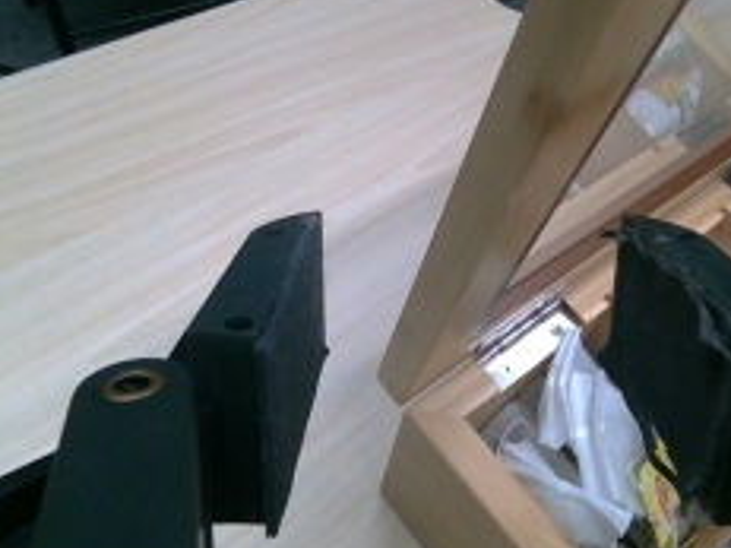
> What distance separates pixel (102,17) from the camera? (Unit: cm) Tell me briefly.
Looking through the camera, pixel (102,17) is about 135.7 cm away.
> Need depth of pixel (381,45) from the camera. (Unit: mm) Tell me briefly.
In camera coordinates, pixel (381,45) has a depth of 409 mm.
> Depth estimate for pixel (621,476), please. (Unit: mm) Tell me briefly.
Pixel (621,476) is at a depth of 194 mm.
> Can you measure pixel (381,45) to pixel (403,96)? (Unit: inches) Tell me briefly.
Pixel (381,45) and pixel (403,96) sit about 1.8 in from each other.
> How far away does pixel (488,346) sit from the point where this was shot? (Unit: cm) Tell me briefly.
From the viewpoint of this photo, pixel (488,346) is 20.9 cm away.
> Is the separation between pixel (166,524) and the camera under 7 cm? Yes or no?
yes
